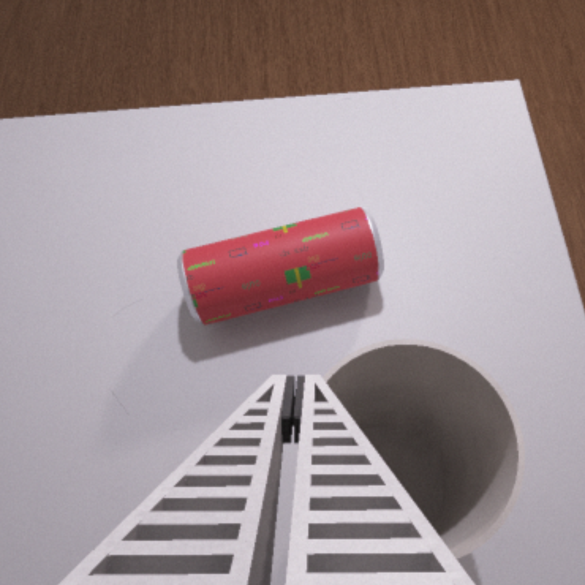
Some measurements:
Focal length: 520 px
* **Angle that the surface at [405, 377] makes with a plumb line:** 1 degree
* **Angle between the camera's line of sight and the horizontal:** 62 degrees
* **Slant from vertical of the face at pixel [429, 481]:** 90 degrees
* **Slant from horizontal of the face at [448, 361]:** 89 degrees
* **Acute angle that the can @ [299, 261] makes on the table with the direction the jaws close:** 15 degrees
